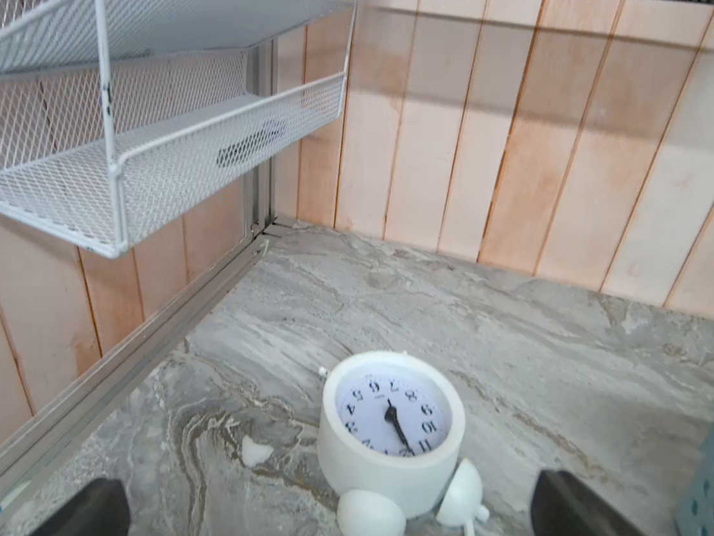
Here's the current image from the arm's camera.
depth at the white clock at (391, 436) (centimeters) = 26.4
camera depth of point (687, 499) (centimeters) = 26.2
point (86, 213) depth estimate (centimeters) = 22.8
